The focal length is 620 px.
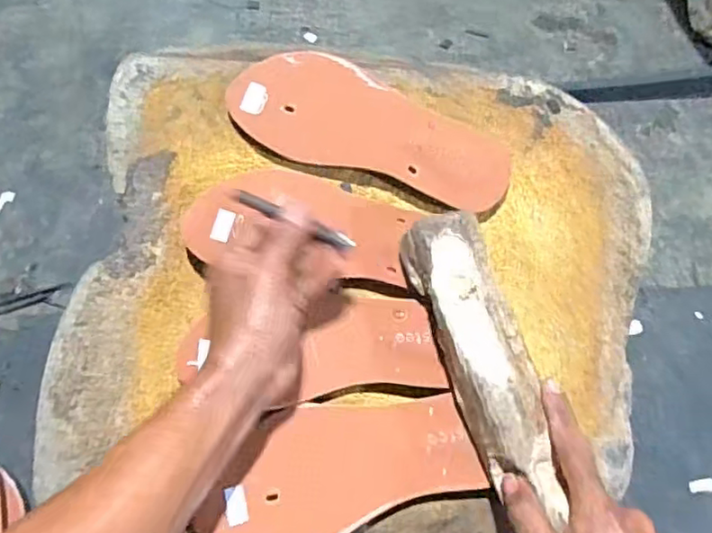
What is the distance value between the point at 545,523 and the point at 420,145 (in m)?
0.306

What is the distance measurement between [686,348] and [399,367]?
0.290m

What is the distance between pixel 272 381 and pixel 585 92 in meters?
0.480

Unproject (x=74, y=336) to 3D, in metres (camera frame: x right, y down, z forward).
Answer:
(-0.208, 0.051, 0.467)

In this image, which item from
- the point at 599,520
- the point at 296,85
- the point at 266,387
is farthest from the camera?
the point at 296,85

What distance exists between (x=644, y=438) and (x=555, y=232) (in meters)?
0.202

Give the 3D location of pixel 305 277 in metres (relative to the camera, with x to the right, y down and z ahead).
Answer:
(-0.036, 0.007, 0.453)

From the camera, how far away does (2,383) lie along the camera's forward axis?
53.6 cm

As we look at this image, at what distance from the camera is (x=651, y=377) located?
0.563 m

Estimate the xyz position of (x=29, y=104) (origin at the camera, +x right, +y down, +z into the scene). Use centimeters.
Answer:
(-34.3, -17.1, 65.6)

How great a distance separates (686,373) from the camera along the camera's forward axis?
1.856ft

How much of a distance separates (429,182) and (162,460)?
30.1 centimetres

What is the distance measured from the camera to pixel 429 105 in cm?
53.5

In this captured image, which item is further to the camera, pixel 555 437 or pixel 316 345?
pixel 316 345

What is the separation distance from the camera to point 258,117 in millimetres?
513

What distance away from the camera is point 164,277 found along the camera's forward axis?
49.6 cm

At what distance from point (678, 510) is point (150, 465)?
44.2 cm

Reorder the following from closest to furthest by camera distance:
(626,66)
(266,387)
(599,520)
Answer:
1. (599,520)
2. (266,387)
3. (626,66)

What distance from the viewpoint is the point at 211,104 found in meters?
0.531

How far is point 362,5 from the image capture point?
71.1cm

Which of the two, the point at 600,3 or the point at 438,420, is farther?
the point at 600,3

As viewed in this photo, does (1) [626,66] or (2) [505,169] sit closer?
(2) [505,169]

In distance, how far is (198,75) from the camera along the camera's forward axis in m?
0.536
